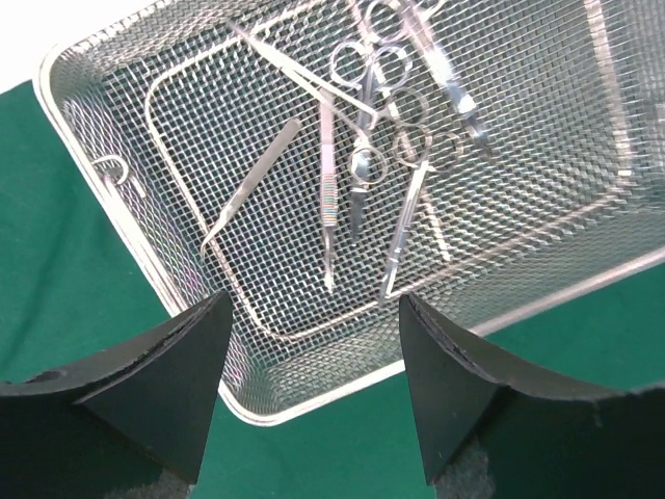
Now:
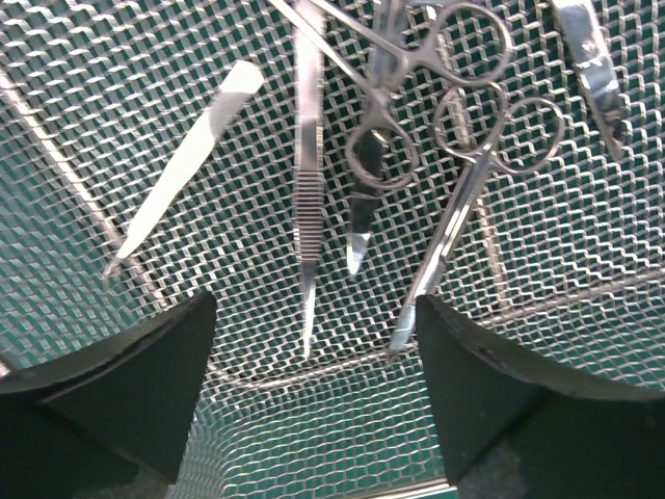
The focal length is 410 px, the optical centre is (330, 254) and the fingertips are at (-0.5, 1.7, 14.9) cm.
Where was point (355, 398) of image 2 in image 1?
[358, 339]
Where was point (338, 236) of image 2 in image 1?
[344, 217]
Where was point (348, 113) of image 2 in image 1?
[347, 144]
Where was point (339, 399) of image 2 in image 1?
[347, 340]
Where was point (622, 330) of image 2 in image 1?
[522, 269]
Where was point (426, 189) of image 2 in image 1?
[393, 185]
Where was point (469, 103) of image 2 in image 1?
[411, 137]
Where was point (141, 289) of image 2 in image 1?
[218, 262]
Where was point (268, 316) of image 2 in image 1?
[303, 268]
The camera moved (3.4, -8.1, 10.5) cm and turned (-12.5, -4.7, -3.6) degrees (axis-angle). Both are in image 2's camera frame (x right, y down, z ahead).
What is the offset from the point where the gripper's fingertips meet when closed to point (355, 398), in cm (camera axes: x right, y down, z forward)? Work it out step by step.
Match in image 1: (358, 339)
Lens distortion: small
With the camera's turn undone = (358, 339) rotated by (12.5, 4.7, 3.6) degrees = (389, 251)
Shift in y = 251 - 398 = -147 px
Pixels from centre = 251 - 254 = -3 px
Depth = (focal length × move down - pixels from centre × move ahead) / shift = (410 × (-8.1) - (-3) × 10.5) / (-147) = (-3321 - (-31.5)) / (-147) = -3289.5 / (-147) = 22.4 cm
Right of the camera = (x - centre x) × depth / focal length = (355 - 330) × 22.4 / 410 = 1.4 cm
Down from the camera = (y - centre y) × depth / focal length = (398 - 254) × 22.4 / 410 = 7.9 cm
From the fingertips = (right, down, depth) - fingertips = (1.4, 7.9, 22.4) - (-0.5, 1.7, 14.9) = (1.9, 6.2, 7.5) cm
Would the fingertips close on that exact spot? no
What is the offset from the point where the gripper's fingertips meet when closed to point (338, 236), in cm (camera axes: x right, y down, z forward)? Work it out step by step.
Match in image 1: (344, 217)
Lens distortion: small
With the camera's turn undone = (344, 217) rotated by (12.5, 4.7, 3.6) degrees = (385, 125)
Shift in y = 125 - 236 = -111 px
Pixels from centre = 125 - 254 = -129 px
Depth = (focal length × move down - pixels from centre × move ahead) / shift = (410 × (-8.1) - (-129) × 10.5) / (-111) = (-3321 - (-1354.5)) / (-111) = -1966.5 / (-111) = 17.7 cm
Right of the camera = (x - centre x) × depth / focal length = (338 - 330) × 17.7 / 410 = 0.3 cm
Down from the camera = (y - centre y) × depth / focal length = (236 - 254) × 17.7 / 410 = -0.8 cm
From the fingertips = (right, down, depth) - fingertips = (0.3, -0.8, 17.7) - (-0.5, 1.7, 14.9) = (0.8, -2.5, 2.8) cm
Would the fingertips close on that exact spot? no
